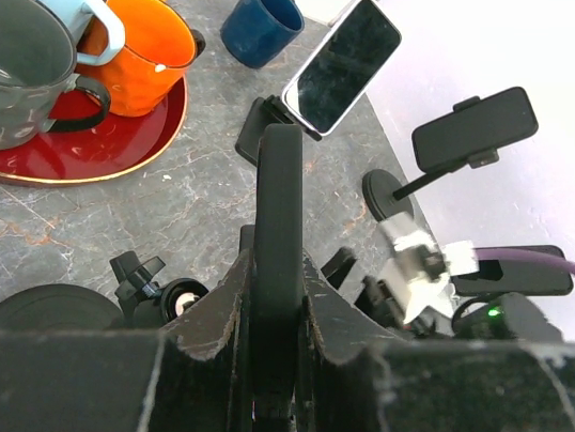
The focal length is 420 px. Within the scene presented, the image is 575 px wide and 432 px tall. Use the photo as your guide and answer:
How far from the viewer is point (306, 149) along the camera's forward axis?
1.979 ft

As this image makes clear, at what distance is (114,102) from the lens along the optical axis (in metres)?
0.384

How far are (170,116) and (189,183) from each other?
76 mm

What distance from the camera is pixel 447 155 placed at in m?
0.559

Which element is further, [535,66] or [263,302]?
[535,66]

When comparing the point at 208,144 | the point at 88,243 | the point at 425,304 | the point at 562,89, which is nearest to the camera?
the point at 425,304

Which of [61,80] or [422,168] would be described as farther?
[422,168]

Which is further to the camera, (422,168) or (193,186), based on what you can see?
(422,168)

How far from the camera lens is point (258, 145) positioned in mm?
521

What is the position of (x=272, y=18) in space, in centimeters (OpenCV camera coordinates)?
(-2.0, -25.2, 52.7)

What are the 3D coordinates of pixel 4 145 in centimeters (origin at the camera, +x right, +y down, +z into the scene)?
(-21.4, -5.3, 31.0)

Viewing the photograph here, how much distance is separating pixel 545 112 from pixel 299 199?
0.701 meters

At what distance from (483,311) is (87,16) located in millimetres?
390

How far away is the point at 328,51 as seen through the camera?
1.501ft

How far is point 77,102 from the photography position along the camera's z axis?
381 mm

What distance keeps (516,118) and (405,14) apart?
40.2 cm

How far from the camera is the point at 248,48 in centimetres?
56.9

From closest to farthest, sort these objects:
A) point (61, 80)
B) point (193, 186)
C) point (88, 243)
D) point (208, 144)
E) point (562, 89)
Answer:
point (61, 80)
point (88, 243)
point (193, 186)
point (208, 144)
point (562, 89)

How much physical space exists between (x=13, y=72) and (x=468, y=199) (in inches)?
27.24

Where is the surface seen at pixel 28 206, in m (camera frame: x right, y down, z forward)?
(-0.201, -0.007, 0.319)

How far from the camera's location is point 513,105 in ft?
1.709

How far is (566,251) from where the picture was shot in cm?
65.5

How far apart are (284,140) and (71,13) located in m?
0.284
